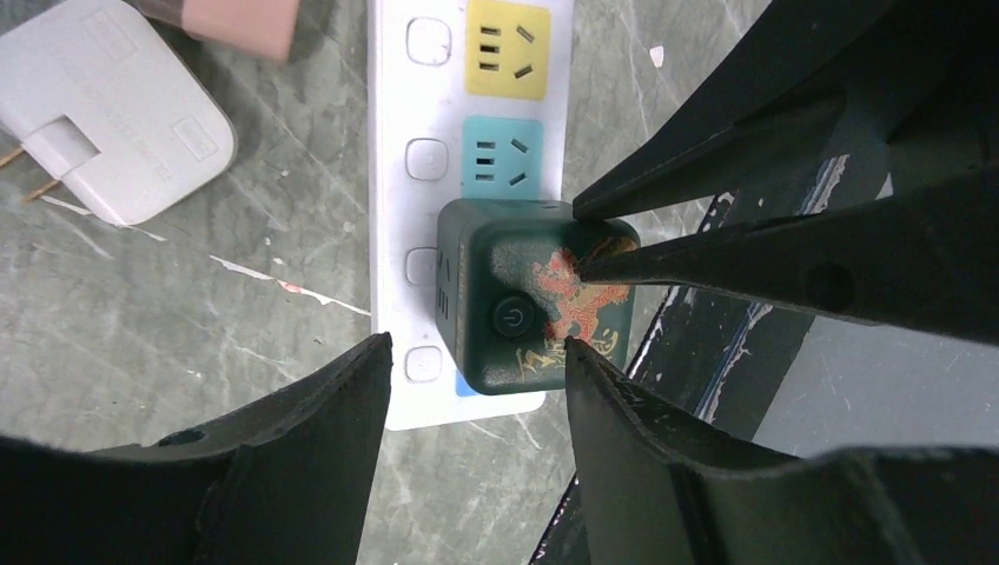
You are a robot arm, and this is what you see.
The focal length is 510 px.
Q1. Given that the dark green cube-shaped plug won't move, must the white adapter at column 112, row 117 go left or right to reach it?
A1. right

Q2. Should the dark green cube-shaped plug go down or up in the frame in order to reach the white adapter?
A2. up

